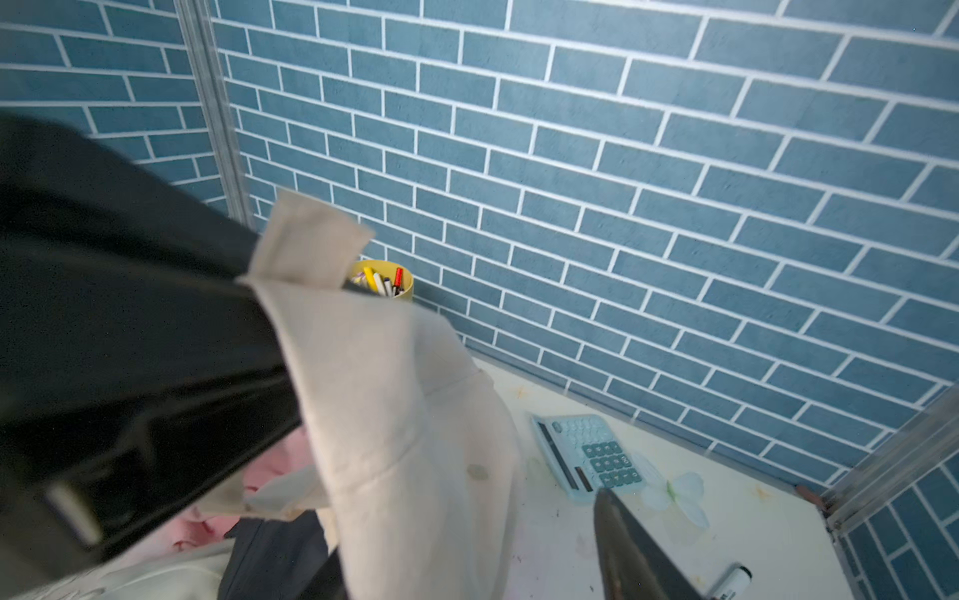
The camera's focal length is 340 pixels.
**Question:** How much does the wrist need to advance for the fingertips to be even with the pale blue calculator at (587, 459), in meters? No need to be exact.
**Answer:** 0.28

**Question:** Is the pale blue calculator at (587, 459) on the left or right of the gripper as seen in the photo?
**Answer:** right

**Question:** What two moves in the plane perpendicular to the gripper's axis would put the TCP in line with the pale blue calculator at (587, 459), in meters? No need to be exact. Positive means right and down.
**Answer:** (0.14, 0.30)

